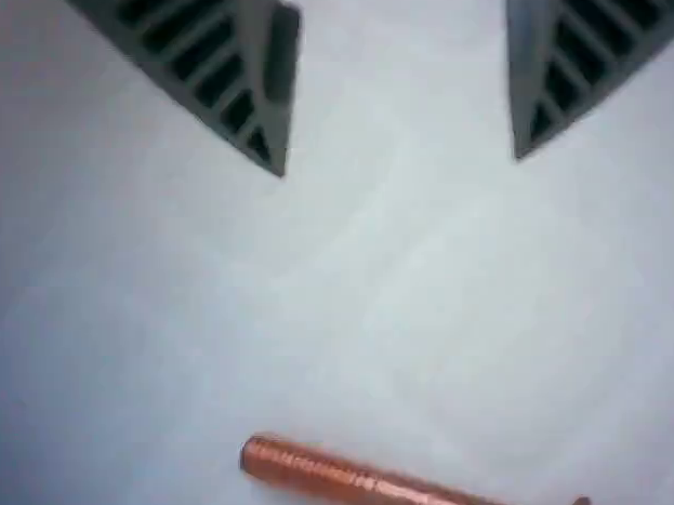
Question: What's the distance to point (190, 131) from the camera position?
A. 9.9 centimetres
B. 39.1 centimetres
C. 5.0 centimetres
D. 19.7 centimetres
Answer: D

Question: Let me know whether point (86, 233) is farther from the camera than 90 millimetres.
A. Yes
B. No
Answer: A

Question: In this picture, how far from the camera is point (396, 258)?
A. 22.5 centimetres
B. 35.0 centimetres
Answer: A

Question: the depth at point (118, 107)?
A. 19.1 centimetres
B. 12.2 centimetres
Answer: A

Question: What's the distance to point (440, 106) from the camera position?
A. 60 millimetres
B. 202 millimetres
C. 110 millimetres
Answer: B

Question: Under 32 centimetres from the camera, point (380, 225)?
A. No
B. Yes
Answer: B

